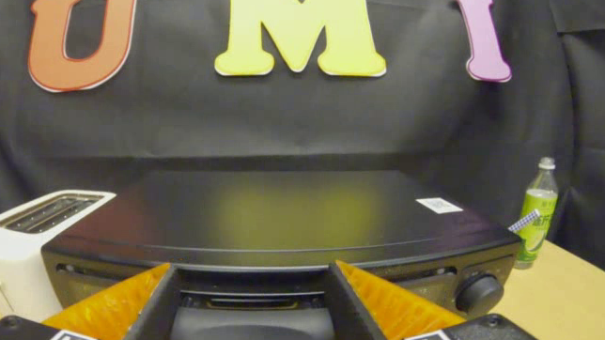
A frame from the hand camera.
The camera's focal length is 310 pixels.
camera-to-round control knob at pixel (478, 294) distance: 16.6 centimeters
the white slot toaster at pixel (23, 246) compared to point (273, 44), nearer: the white slot toaster at pixel (23, 246)
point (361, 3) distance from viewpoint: 57.9 centimeters
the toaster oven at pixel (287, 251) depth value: 17.1 centimeters
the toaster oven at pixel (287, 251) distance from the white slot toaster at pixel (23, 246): 22.4 centimeters
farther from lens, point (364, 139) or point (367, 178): point (364, 139)
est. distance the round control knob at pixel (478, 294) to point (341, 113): 45.6 centimeters
